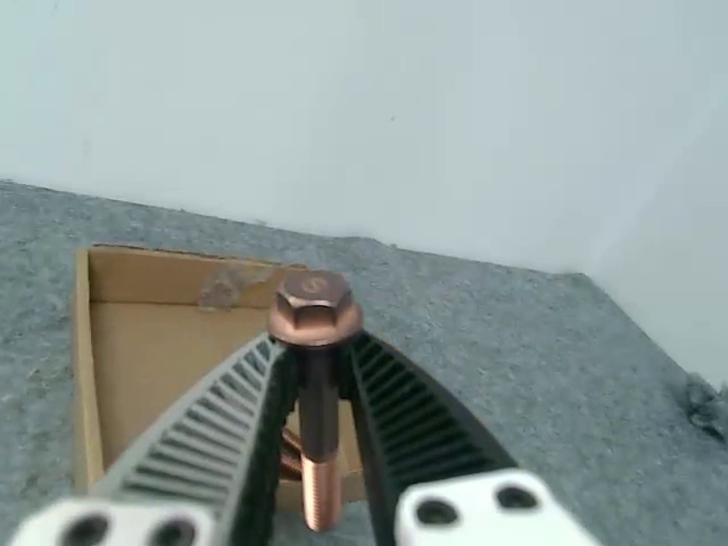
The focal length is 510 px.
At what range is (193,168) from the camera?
0.41 metres

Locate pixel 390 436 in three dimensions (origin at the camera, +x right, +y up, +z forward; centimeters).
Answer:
(0.5, -2.8, 9.2)

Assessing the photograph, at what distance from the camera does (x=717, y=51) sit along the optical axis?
51.8cm

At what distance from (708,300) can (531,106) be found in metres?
0.34

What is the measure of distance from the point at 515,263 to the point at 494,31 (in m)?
0.30

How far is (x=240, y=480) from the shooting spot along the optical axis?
81 mm

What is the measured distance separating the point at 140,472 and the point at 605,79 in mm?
540

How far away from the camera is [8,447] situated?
0.714 ft

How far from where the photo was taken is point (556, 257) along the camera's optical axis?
660 mm

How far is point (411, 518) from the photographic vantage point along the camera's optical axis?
71mm

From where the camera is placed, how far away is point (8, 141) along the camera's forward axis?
0.35 meters

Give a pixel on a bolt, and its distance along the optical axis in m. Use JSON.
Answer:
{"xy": [313, 391], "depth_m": 0.121}

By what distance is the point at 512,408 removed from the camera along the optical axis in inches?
16.09

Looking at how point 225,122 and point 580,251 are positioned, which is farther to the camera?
point 580,251

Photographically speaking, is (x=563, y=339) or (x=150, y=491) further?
(x=563, y=339)

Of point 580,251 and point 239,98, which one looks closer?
point 239,98

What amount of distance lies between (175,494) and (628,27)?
53.3cm

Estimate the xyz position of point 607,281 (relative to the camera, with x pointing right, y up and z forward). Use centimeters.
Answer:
(34.6, -0.6, 72.6)
